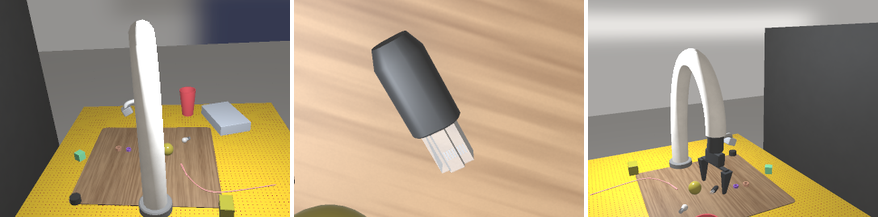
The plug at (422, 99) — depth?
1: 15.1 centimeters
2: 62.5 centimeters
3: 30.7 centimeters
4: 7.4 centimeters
1
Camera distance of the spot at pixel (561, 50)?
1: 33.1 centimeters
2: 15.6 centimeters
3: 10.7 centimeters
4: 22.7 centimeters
2
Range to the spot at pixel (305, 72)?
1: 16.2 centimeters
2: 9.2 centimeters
1
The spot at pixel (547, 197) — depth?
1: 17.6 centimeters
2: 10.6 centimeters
1
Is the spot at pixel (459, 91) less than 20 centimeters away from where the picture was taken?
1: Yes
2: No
1
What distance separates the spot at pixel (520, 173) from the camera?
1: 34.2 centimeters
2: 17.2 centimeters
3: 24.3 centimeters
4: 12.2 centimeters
2
